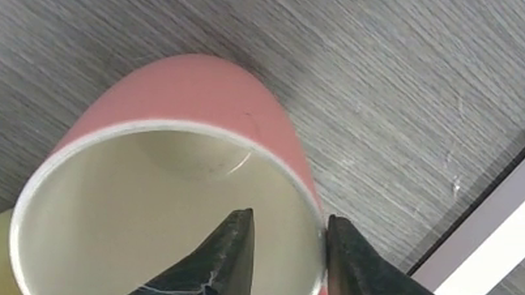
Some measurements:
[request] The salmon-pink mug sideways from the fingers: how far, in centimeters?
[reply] 4.6 cm left
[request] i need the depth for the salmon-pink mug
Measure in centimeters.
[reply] 22.3 cm
